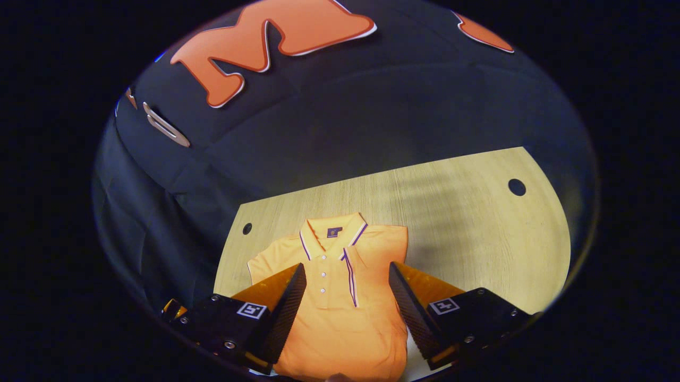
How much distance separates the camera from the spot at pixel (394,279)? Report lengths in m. 0.12 m
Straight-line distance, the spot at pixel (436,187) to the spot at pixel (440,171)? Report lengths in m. 0.06 m
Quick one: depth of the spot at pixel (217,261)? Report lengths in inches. 25 in
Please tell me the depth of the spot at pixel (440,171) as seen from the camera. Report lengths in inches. 15 in
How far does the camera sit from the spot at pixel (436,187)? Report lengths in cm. 35 cm
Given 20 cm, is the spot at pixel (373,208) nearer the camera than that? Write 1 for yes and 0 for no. 0
